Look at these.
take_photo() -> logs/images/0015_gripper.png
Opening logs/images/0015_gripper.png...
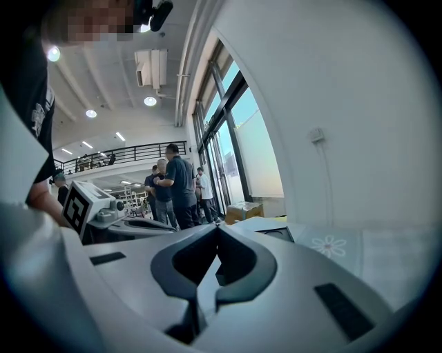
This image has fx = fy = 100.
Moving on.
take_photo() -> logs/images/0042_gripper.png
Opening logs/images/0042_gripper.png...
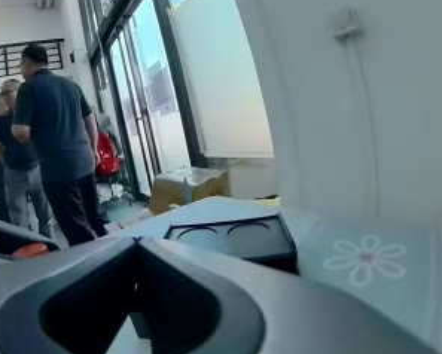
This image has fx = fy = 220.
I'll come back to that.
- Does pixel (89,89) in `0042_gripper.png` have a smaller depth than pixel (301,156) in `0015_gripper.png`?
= nope
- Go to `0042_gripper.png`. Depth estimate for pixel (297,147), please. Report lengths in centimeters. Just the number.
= 89
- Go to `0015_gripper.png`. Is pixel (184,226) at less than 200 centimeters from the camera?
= yep
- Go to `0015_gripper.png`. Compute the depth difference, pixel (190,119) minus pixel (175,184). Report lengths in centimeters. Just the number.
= 307
